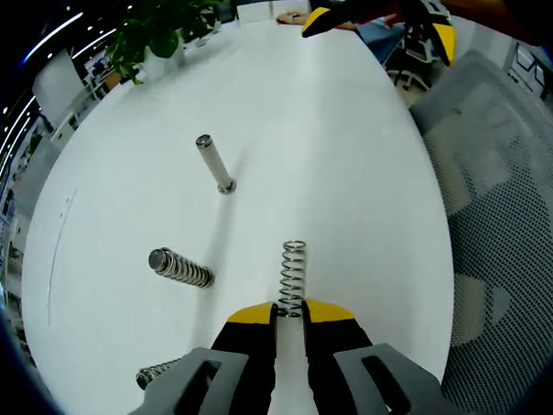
Which is further into the scene, the white table seen at (352, 154) or the bare pin seen at (214, 164)?
The white table.
Need depth of the covered pin seen at (181, 268) from the camera.
100 mm.
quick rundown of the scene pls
A gripper with yellow-tipped fingers is at a loose metal spring on a white table. Nearby are a bare metal pin and two pins with springs on them, one partly hidden by the gripper. There's a leafy green plant at the far edge and an indoor workspace behind, with part of another yellow and black gripper at the top right.
Which is closer: the surface at (222, 254), the surface at (318, 70)?
The surface at (222, 254).
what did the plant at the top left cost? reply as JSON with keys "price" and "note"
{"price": null, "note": "can't tell the price from the photo"}
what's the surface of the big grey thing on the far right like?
mesh with lots of small holes
Estimate the distance that separates the white table seen at (352, 154) and the spring seen at (292, 273).
128 mm.
